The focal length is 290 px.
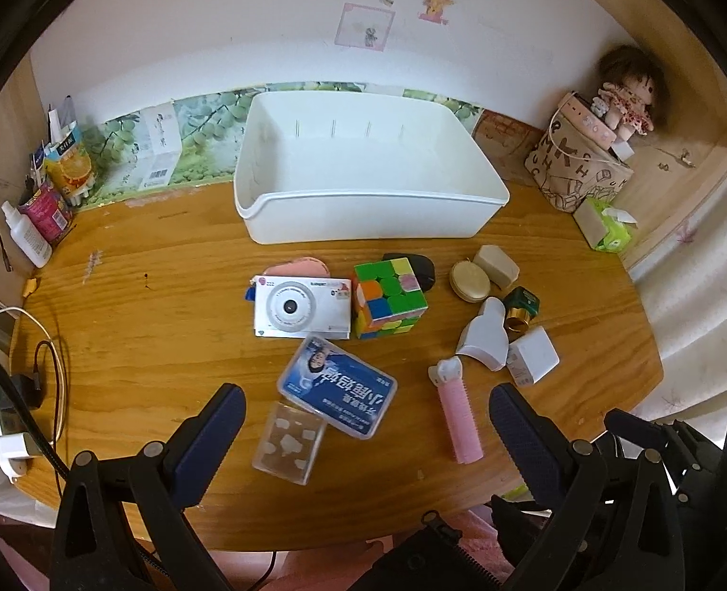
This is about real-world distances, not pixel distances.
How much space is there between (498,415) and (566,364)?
31.1 centimetres

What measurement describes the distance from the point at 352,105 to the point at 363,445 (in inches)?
17.88

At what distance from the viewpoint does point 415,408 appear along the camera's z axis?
0.850ft

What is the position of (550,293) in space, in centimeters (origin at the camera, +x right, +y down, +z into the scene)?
(27.1, -0.5, 36.2)

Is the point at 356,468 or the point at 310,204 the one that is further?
the point at 310,204

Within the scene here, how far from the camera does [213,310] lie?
269 mm

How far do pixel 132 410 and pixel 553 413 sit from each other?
463 millimetres

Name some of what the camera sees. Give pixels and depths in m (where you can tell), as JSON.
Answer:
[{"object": "blue-labelled case", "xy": [338, 393], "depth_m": 0.223}, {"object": "clear plastic box", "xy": [289, 442]}, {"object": "wooden table", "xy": [125, 317], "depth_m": 0.244}, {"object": "colour cube", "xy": [388, 297], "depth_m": 0.248}, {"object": "white bin", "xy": [364, 212], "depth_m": 0.288}]

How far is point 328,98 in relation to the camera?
367 millimetres

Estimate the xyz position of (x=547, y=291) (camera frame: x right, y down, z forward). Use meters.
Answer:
(0.266, -0.007, 0.362)

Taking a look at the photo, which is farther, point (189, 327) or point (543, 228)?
point (543, 228)

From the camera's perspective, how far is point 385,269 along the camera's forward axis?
0.26 m

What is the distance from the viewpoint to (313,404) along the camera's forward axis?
0.22 metres

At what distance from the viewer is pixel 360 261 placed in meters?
0.33

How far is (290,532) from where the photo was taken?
185 mm

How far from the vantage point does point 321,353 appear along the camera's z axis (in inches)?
9.29

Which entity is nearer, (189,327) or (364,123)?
(189,327)

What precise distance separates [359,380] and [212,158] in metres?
0.39
